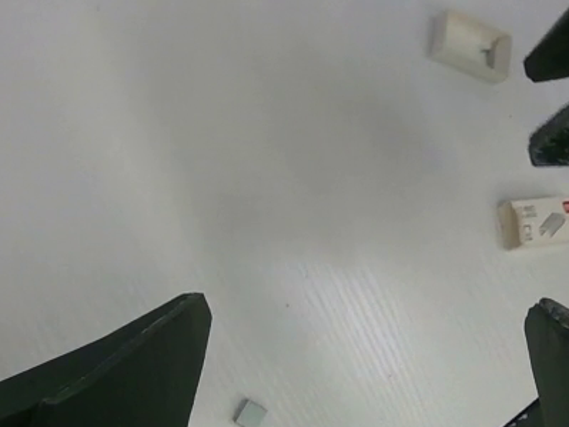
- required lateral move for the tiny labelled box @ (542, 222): Right
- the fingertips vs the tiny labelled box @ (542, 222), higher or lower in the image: Lower
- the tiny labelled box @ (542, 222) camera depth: 35.9 cm
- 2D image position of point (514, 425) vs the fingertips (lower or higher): Lower
